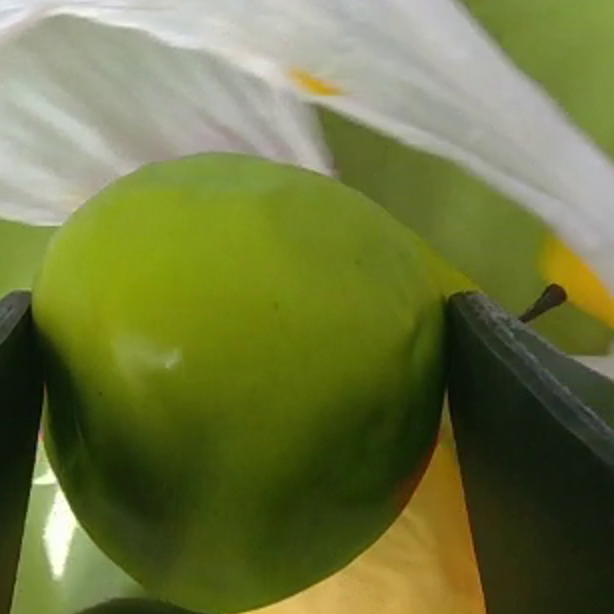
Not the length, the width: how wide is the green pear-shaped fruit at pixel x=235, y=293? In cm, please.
Around 5.7 cm, I'd say.

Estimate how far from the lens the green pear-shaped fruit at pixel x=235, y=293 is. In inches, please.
Looks like 4.4 in.

